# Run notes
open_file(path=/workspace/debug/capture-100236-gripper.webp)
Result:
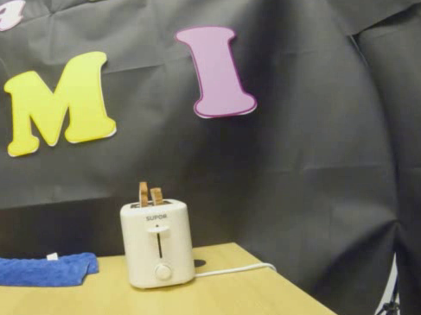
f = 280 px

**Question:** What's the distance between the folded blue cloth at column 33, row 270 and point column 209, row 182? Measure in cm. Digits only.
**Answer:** 51.7

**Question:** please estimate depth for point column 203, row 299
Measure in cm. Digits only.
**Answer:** 39.8

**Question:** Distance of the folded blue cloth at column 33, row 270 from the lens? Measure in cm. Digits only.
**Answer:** 52.6

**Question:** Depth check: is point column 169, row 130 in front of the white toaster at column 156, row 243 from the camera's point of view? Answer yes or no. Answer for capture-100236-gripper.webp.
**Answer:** No.

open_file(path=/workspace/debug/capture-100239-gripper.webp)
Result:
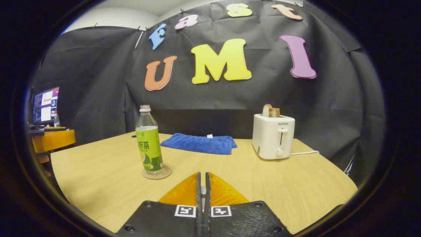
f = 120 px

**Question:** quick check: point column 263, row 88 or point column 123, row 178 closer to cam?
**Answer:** point column 123, row 178

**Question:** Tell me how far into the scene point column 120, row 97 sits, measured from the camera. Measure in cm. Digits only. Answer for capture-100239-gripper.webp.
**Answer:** 98.1

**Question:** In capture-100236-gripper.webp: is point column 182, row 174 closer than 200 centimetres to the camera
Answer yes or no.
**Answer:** Yes.

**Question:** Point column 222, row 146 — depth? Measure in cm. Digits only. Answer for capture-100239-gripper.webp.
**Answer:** 53.4

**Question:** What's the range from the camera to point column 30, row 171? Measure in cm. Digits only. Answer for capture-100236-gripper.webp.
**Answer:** 71.7

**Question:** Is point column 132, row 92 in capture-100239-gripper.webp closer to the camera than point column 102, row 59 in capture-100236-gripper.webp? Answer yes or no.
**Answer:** No.

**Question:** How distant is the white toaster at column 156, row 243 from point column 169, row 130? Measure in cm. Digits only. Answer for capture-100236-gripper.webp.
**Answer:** 37.3

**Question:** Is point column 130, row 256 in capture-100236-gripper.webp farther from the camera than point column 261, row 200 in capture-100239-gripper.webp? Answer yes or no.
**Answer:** Yes.

